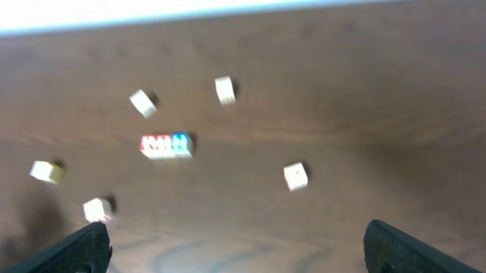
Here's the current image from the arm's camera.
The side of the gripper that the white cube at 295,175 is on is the right.
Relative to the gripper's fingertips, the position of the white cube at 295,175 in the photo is higher.
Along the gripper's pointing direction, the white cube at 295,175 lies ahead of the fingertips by 30.2 centimetres.
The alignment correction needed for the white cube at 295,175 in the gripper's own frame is 10.1 centimetres right and 15.3 centimetres down.
